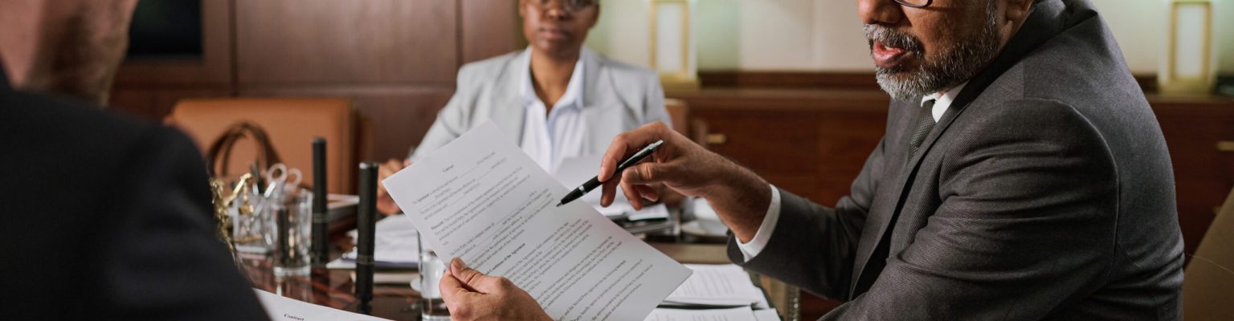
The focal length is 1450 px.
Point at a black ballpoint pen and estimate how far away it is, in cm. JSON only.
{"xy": [619, 169], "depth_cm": 169.5}
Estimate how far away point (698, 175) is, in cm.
177.5
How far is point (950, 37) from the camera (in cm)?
160.8
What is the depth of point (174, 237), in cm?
94.7
